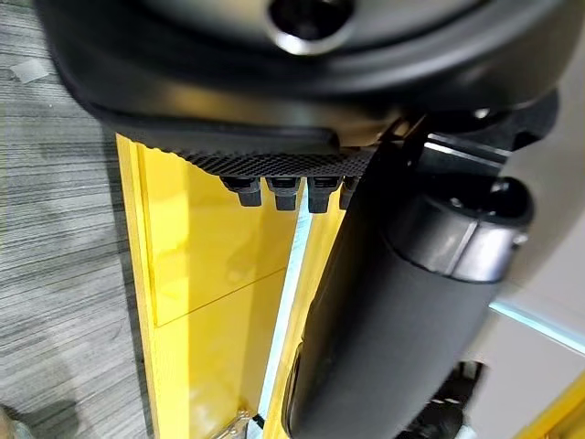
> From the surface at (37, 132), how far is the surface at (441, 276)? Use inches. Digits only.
28.9
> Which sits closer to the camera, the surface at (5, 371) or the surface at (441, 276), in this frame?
surface at (441, 276)
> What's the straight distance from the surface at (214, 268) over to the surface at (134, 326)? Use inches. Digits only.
16.5
